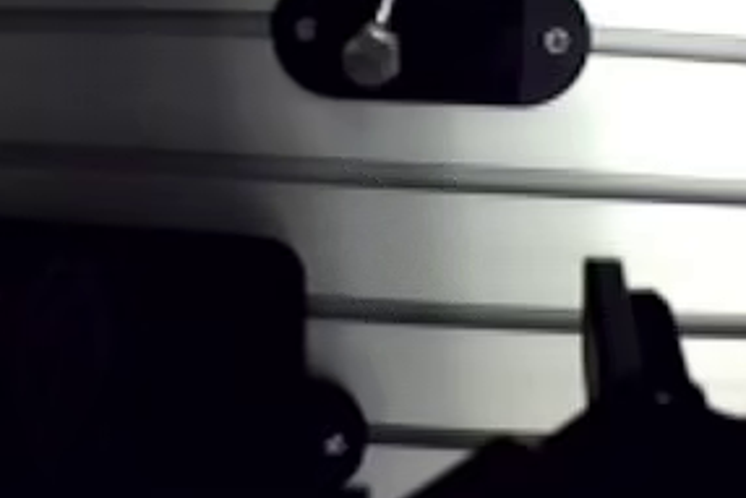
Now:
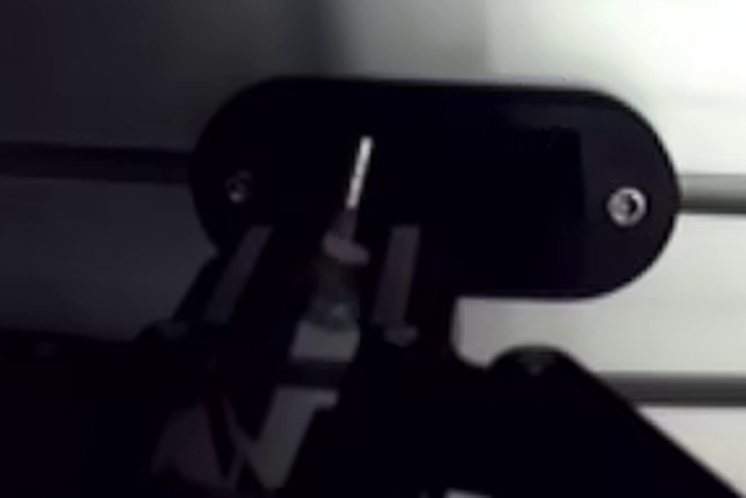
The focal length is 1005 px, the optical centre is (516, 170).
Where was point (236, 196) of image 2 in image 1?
[303, 35]
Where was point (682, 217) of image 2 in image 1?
[591, 57]
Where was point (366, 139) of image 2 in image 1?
out of view
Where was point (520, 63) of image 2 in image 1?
out of view
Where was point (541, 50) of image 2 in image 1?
out of view
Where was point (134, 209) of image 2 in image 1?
[227, 55]
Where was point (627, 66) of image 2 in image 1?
out of view
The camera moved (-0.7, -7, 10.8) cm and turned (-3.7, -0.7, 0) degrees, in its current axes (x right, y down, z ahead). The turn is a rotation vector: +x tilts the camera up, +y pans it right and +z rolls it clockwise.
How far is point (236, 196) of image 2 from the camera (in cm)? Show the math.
In image 1: (303, 35)
Lens distortion: too large to triangulate
Estimated depth ≈ 20.8 cm
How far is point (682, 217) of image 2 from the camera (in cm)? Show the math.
In image 1: (591, 57)
Lens distortion: small
Without the rotation = (591, 57) rotated by (3.7, 0.7, 0) degrees = (604, -9)
Shift in y = -9 − 217 = -226 px
Pixels from centre = -9 − 170 = -179 px
Depth = (focal length × move down − pixels from centre × move ahead) / shift = (1005 × (-7) − (-179) × 10.8) / (-226) = (-7035 − (-1933.2)) / (-226) = -5101.8 / (-226) = 22.6 cm
